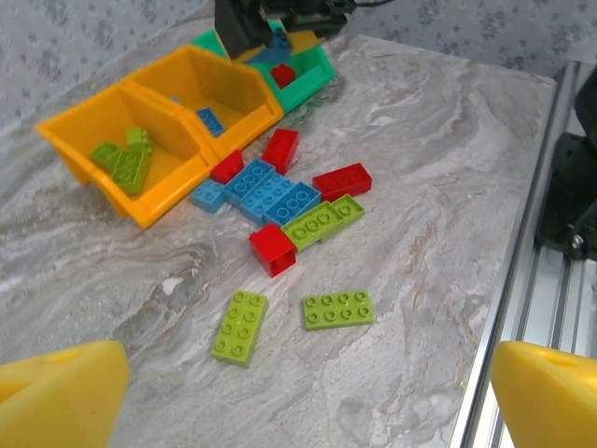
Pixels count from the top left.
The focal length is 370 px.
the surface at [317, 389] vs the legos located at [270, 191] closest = surface at [317, 389]
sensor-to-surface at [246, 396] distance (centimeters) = 31
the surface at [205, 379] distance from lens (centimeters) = 32
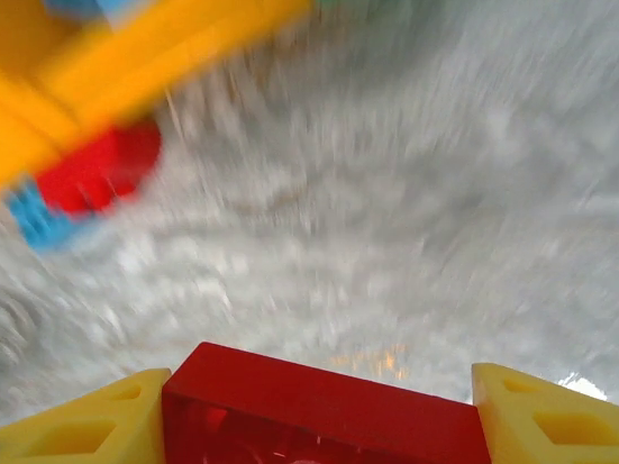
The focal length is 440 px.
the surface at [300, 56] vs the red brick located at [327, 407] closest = red brick located at [327, 407]
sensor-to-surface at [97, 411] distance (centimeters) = 7
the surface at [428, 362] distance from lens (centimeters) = 17
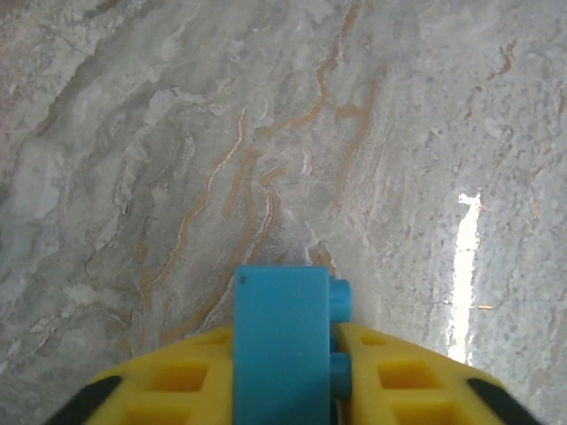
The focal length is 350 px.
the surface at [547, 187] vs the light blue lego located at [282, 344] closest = light blue lego located at [282, 344]
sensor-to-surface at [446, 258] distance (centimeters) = 10
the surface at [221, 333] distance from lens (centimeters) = 8
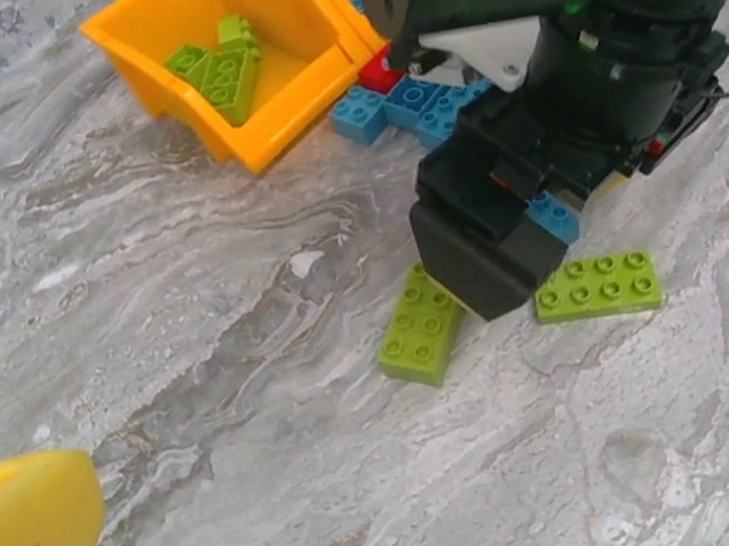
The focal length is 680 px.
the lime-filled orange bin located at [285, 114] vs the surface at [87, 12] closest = lime-filled orange bin located at [285, 114]
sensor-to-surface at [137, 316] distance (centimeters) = 44
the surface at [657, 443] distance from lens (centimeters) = 31
